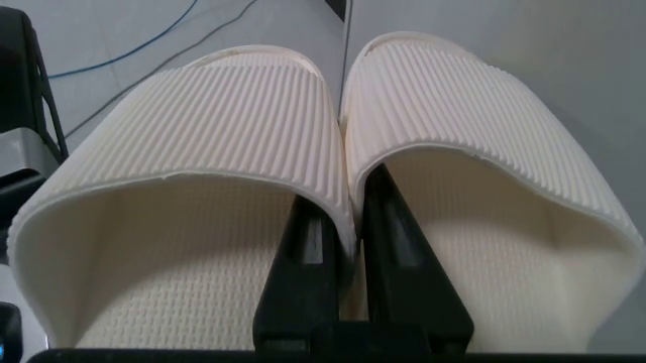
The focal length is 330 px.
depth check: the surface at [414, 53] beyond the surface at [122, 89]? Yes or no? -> no
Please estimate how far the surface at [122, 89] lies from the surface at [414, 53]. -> 0.963 meters
